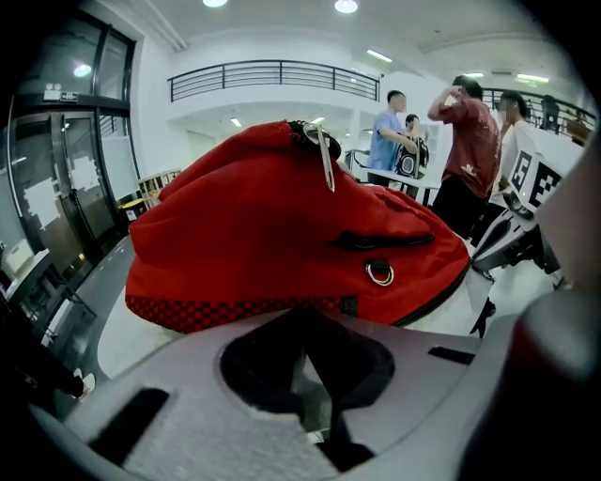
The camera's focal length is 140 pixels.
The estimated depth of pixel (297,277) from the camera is 9 cm.
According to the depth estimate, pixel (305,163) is 7 cm from the camera.
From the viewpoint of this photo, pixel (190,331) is 7 cm away.
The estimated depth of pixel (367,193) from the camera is 12 cm.
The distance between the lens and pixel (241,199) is 7 cm.
